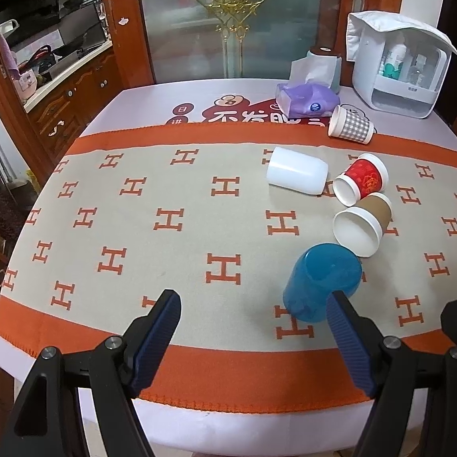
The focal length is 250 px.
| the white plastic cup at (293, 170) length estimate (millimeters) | 97 |
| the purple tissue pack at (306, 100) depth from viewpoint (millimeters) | 523 |
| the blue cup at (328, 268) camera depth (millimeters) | 227 |
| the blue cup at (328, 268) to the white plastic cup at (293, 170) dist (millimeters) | 200 |
